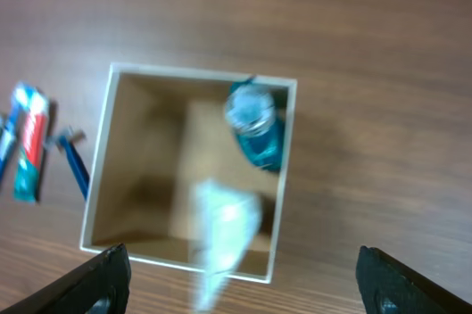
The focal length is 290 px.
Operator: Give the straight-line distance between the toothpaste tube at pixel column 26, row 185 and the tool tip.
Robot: 421 mm
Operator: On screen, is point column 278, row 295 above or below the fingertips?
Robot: below
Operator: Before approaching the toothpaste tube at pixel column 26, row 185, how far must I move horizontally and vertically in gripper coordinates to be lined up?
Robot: left by 305 mm, then down by 130 mm
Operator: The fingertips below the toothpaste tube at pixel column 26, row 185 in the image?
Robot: yes
